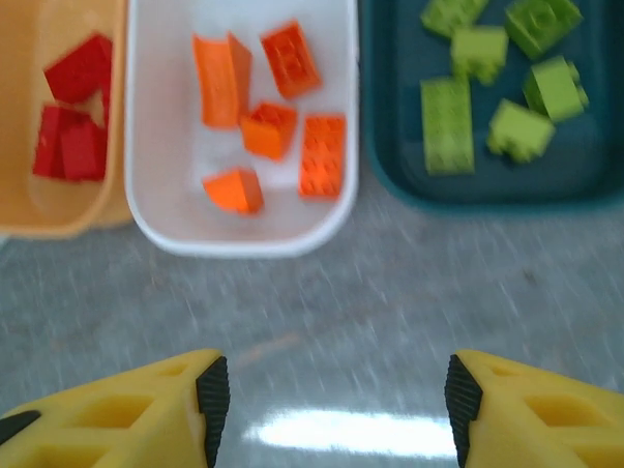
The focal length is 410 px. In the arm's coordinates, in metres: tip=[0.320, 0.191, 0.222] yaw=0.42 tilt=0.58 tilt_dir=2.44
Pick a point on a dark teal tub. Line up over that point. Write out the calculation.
Dark teal tub: at (603, 154)
Where the gripper would land: (414, 281)
Offset right in the picture ≈ 0.122 m
Offset up in the picture ≈ 0.084 m
Picture right, in the arm's axes = (cos(yaw), sin(yaw)) = (cos(0.42), sin(0.42)) = (0.913, 0.408)
Picture up, in the arm's axes = (-sin(yaw), cos(yaw)) = (-0.408, 0.913)
Move = offset right · picture right + offset up · picture up = 0.122 · (0.913, 0.408) + 0.084 · (-0.408, 0.913) = (0.077, 0.126) m
Target = tip + move = (0.320, 0.191) + (0.077, 0.126) = (0.397, 0.317) m
Distance to move = √(0.077² + 0.126²) = 0.148 m
Already lined up (within 0.02 m)? 0.148 ≥ 0.02, so no
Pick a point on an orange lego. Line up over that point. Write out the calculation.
Orange lego: at (295, 71)
Where the gripper would land: (414, 281)
Offset right in the picture ≈ -0.082 m
Offset up in the picture ≈ 0.153 m
Picture right, in the arm's axes = (cos(yaw), sin(yaw)) = (cos(0.42), sin(0.42)) = (0.913, 0.408)
Picture up, in the arm's axes = (-sin(yaw), cos(yaw)) = (-0.408, 0.913)
Move = offset right · picture right + offset up · picture up = -0.082 · (0.913, 0.408) + 0.153 · (-0.408, 0.913) = (-0.137, 0.106) m
Target = tip + move = (0.320, 0.191) + (-0.137, 0.106) = (0.183, 0.297) m
Distance to move = √((-0.137)² + 0.106²) = 0.173 m
Already lined up (within 0.02 m)? 0.173 ≥ 0.02, so no
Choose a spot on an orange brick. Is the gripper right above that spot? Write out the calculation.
Orange brick: at (267, 128)
Where the gripper would land: (414, 281)
Offset right in the picture ≈ -0.100 m
Offset up in the picture ≈ 0.110 m
Picture right, in the arm's axes = (cos(yaw), sin(yaw)) = (cos(0.42), sin(0.42)) = (0.913, 0.408)
Picture up, in the arm's axes = (-sin(yaw), cos(yaw)) = (-0.408, 0.913)
Move = offset right · picture right + offset up · picture up = -0.100 · (0.913, 0.408) + 0.110 · (-0.408, 0.913) = (-0.136, 0.060) m
Target = tip + move = (0.320, 0.191) + (-0.136, 0.060) = (0.184, 0.251) m
Distance to move = √((-0.136)² + 0.060²) = 0.149 m
Lined up (within 0.02 m)? 0.149 ≥ 0.02, so no
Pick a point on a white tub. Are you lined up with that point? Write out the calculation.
White tub: at (173, 151)
Where the gripper would land: (414, 281)
Offset right in the picture ≈ -0.187 m
Offset up in the picture ≈ 0.101 m
Picture right, in the arm's axes = (cos(yaw), sin(yaw)) = (cos(0.42), sin(0.42)) = (0.913, 0.408)
Picture up, in the arm's axes = (-sin(yaw), cos(yaw)) = (-0.408, 0.913)
Move = offset right · picture right + offset up · picture up = -0.187 · (0.913, 0.408) + 0.101 · (-0.408, 0.913) = (-0.212, 0.016) m
Target = tip + move = (0.320, 0.191) + (-0.212, 0.016) = (0.108, 0.207) m
Distance to move = √((-0.212)² + 0.016²) = 0.213 m
Lined up (within 0.02 m)? 0.213 ≥ 0.02, so no
